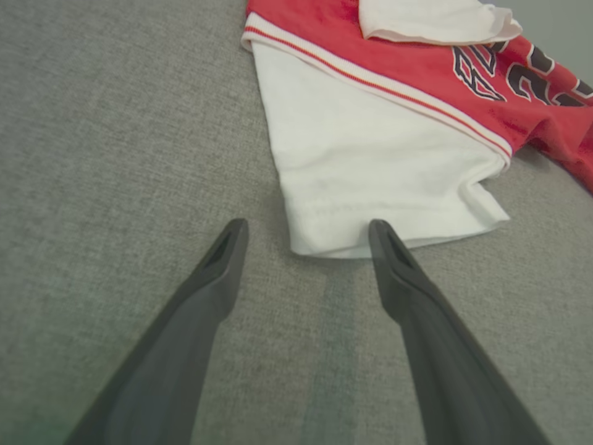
Tell me the distance from the viewpoint to the jersey at (374, 155). Answer: Approx. 13.9 centimeters.
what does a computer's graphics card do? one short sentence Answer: it handles the work of drawing images and video for the screen.
What depth would a depth sensor at the camera report for the point at (378, 158)? Answer: Approx. 13.9 centimeters.
Give me the direct distance from the point at (378, 158) to the jersey at (374, 155). Answer: Approx. 0.2 centimeters.
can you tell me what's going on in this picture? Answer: an open gripper with two dark fingers is reaching toward the corner of some white fabric, next to red fabric with dark lettering, on a grey surface.
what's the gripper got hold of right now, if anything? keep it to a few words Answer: nothing gripped, the fingers are open
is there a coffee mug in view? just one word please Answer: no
Length of the straight line joining the point at (32, 133) and the point at (396, 382)? Answer: Approx. 14.1 centimeters.
